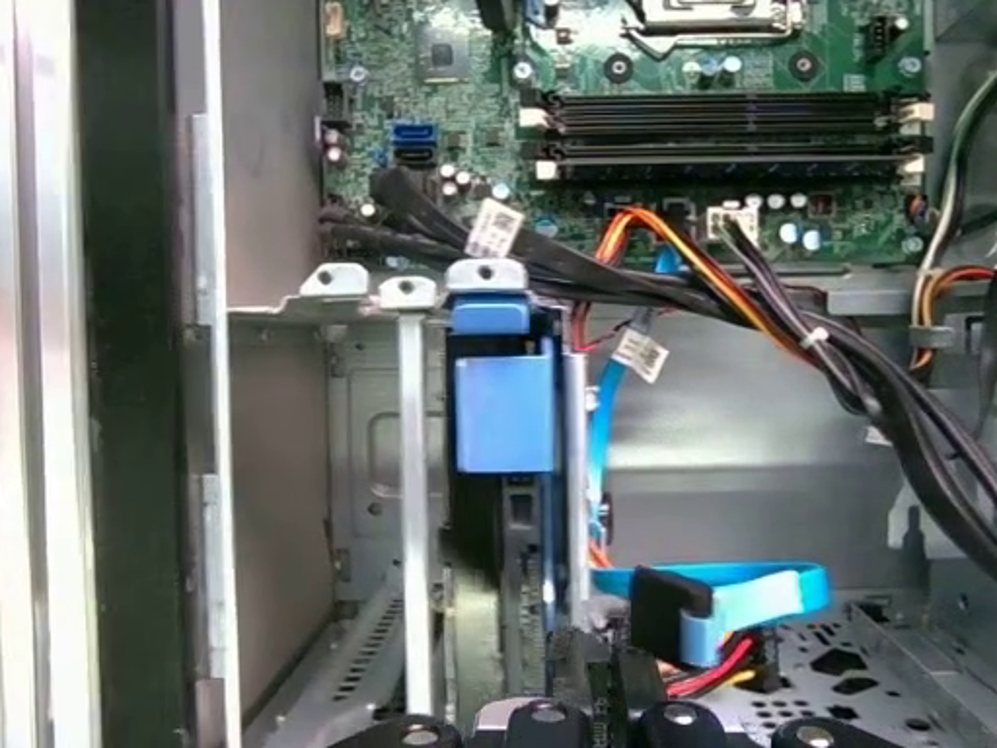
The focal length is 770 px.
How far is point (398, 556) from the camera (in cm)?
33.1
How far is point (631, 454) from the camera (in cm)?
33.4
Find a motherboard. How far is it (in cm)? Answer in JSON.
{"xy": [577, 53], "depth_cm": 31.1}
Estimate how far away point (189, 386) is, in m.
0.16
